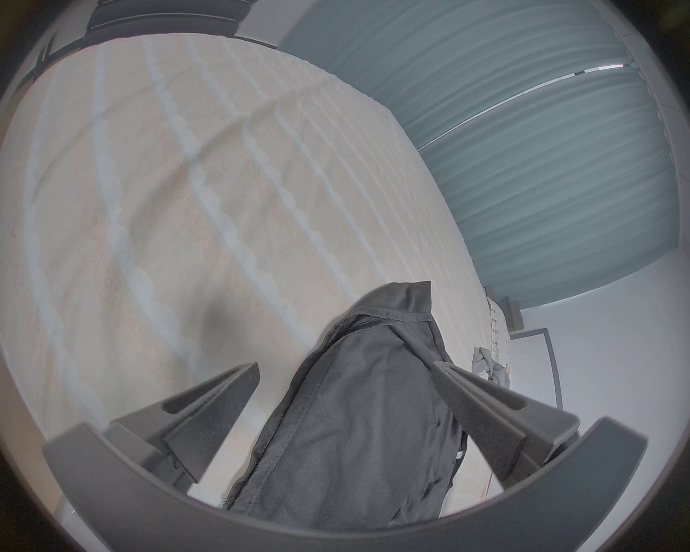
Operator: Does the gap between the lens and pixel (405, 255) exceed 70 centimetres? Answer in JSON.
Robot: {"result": false}
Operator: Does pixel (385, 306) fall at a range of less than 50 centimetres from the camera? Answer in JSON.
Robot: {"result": true}
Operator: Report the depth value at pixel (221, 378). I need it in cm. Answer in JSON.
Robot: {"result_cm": 6.8}
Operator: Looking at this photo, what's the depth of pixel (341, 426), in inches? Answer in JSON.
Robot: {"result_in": 5.7}
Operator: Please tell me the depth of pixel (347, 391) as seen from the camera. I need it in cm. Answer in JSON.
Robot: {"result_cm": 16.2}
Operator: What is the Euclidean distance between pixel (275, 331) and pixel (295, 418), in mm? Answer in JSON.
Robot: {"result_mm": 70}
